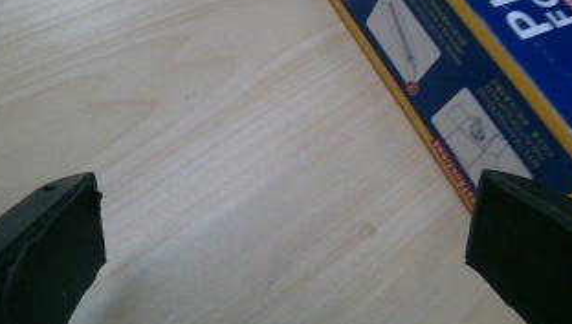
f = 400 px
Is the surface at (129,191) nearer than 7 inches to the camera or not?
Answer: Yes
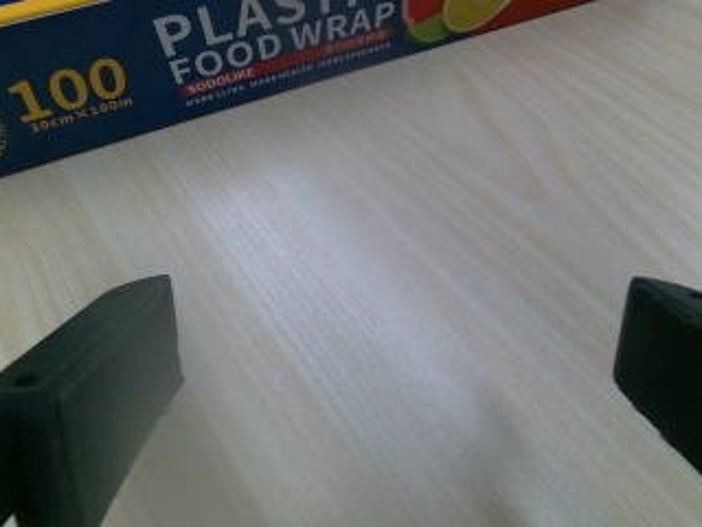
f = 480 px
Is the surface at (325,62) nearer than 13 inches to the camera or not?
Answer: Yes
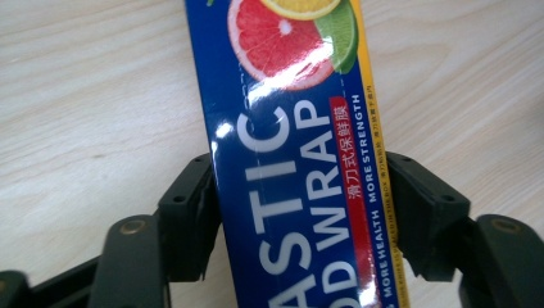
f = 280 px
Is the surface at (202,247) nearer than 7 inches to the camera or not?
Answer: Yes
